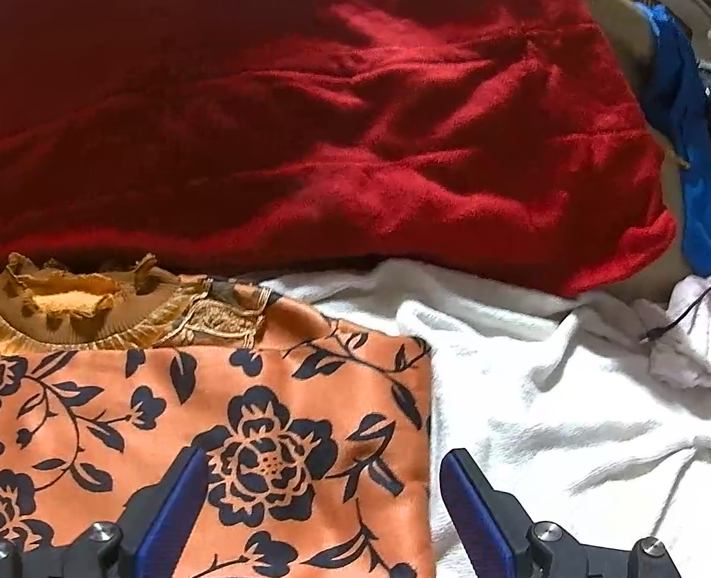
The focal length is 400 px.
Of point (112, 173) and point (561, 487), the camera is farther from point (112, 173).
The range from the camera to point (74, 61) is 28.1 centimetres.
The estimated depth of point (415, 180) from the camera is 33.6 centimetres.
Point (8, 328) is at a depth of 21.1 centimetres.
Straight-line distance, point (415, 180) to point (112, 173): 26.6 centimetres.
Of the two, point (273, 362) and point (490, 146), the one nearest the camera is point (273, 362).
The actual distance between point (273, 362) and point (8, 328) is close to 21.3 centimetres.
